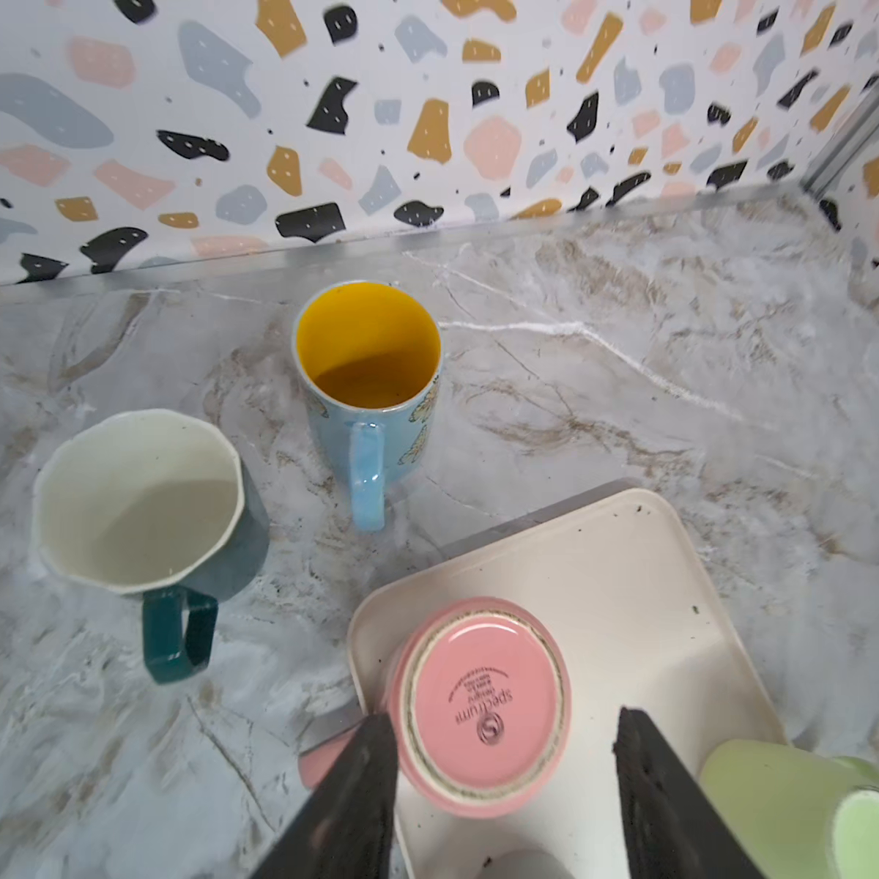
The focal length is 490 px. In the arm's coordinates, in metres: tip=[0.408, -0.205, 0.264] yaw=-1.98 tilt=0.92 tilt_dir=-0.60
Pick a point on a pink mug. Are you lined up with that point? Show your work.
Pink mug: at (477, 700)
Spot straight below the gripper: (430, 727)
Gap right in the picture ≈ 0.021 m
Gap up in the picture ≈ 0.010 m
Picture right, in the arm's axes = (cos(yaw), sin(yaw)) = (cos(-1.98), sin(-1.98)) = (-0.398, -0.917)
Picture up, in the arm's axes = (-sin(yaw), cos(yaw)) = (0.917, -0.398)
Move = gap right × picture right + gap up × picture up = 0.021 × (-0.398, -0.917) + 0.010 × (0.917, -0.398) = (0.001, -0.023) m
Target = tip + move = (0.408, -0.205) + (0.001, -0.023) = (0.409, -0.228) m
Length of the move = √(0.001² + (-0.023)²) = 0.023 m
Lined up (within 0.02 m)? 0.023 ≥ 0.02, so no
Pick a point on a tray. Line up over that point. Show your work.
Tray: at (603, 572)
Spot straight below the gripper: (430, 727)
Gap right in the picture ≈ 0.141 m
Gap up in the picture ≈ 0.095 m
Picture right, in the arm's axes = (cos(yaw), sin(yaw)) = (cos(-1.98), sin(-1.98)) = (-0.398, -0.917)
Picture up, in the arm's axes = (-sin(yaw), cos(yaw)) = (0.917, -0.398)
Move = gap right × picture right + gap up × picture up = 0.141 × (-0.398, -0.917) + 0.095 × (0.917, -0.398) = (0.031, -0.167) m
Target = tip + move = (0.408, -0.205) + (0.031, -0.167) = (0.439, -0.372) m
Length of the move = √(0.031² + (-0.167)²) = 0.170 m
Lined up before moving (within 0.02 m)? 0.170 ≥ 0.02, so no
